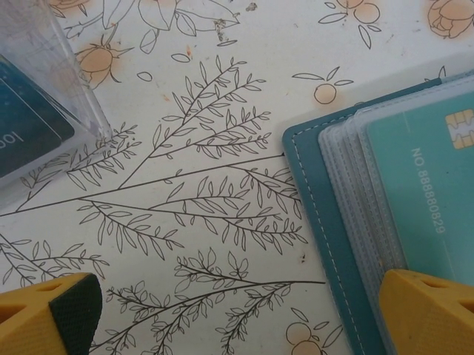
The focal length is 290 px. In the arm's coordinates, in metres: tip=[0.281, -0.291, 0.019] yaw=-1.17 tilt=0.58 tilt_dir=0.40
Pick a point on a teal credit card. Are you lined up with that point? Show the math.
Teal credit card: at (424, 144)
Spot straight below the gripper: (240, 279)
Error right in the image ≈ 0.061 m
Error up in the image ≈ 0.045 m
Image right, in the arm's axes = (cos(yaw), sin(yaw)) = (cos(-1.17), sin(-1.17)) = (0.390, -0.921)
Image up, in the arm's axes = (-sin(yaw), cos(yaw)) = (0.921, 0.390)
Move = error right × image right + error up × image up = 0.061 × (0.390, -0.921) + 0.045 × (0.921, 0.390) = (0.065, -0.039) m
Target = tip + move = (0.281, -0.291) + (0.065, -0.039) = (0.346, -0.330) m
Distance to move = √(0.065² + (-0.039)²) = 0.076 m
Lined up (within 0.02 m)? 0.076 ≥ 0.02, so no
